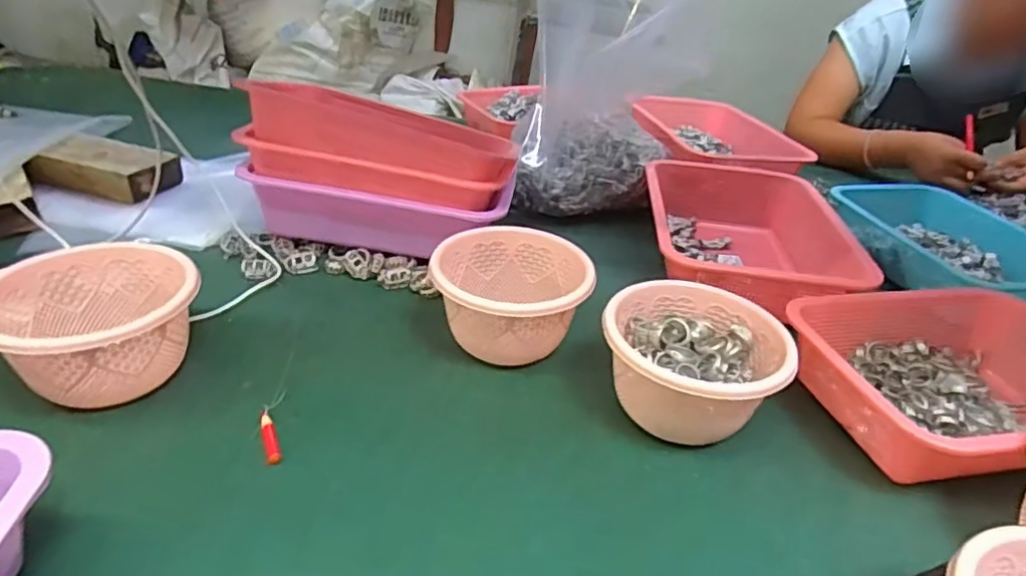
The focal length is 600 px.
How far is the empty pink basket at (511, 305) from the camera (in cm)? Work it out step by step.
Endpoints: (428, 273), (596, 273)
Real size ≈ 16.1 cm
Size in pixels = 596 − 428 = 168 px
Depth = focal length × real size ÷ size in pixels = 600 × 16.1 ÷ 168 = 57.5 cm
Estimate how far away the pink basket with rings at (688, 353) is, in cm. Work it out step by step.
Endpoints: (612, 362), (799, 362)
Real size ≈ 15.8 cm
Size in pixels = 799 − 612 = 187 px
Depth = focal length × real size ÷ size in pixels = 600 × 15.8 ÷ 187 = 50.7 cm
